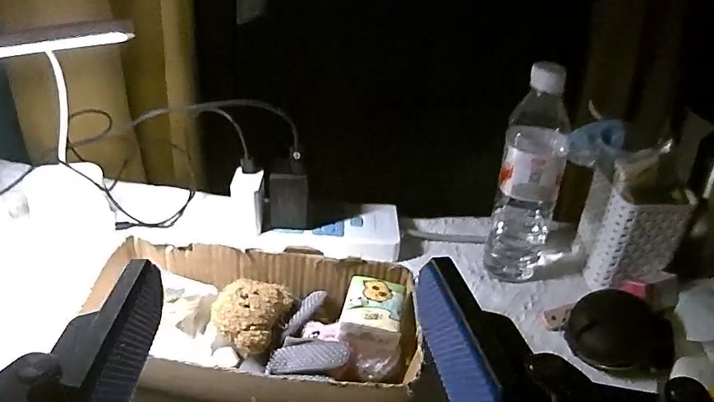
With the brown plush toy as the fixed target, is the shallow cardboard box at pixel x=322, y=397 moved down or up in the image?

up

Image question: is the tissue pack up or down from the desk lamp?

down

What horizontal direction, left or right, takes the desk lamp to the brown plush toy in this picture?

right

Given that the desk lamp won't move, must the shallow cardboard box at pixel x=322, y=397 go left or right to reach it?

left

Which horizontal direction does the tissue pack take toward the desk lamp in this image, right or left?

left

